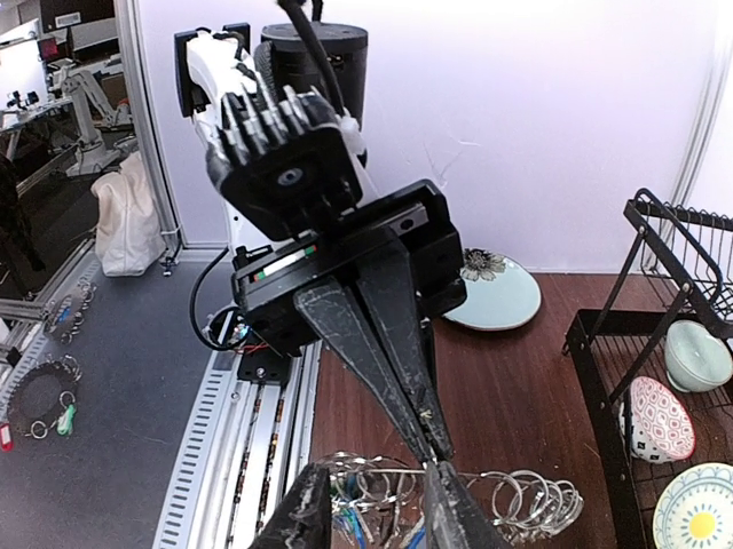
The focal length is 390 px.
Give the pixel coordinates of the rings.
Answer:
[515,503]

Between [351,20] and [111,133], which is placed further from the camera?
[111,133]

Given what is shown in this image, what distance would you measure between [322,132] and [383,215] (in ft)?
0.259

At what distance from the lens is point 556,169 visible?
0.617 m

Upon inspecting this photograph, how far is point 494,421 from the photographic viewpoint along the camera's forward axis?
43.4 centimetres

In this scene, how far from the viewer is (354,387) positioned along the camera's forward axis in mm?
478

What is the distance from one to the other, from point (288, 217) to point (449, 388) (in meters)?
0.414

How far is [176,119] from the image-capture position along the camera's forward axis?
22.10 inches

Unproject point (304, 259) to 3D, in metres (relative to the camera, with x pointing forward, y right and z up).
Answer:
(0.157, -0.028, 0.005)

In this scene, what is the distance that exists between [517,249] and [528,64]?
347 millimetres

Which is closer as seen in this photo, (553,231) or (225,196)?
(225,196)

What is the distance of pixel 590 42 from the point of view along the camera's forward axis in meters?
0.477

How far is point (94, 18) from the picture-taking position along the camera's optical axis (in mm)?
477

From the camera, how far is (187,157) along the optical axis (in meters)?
0.605

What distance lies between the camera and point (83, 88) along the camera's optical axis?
0.878 meters

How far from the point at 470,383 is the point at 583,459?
0.587ft

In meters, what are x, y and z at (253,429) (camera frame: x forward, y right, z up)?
(0.426, -0.142, -0.191)

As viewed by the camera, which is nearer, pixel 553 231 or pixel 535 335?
pixel 535 335
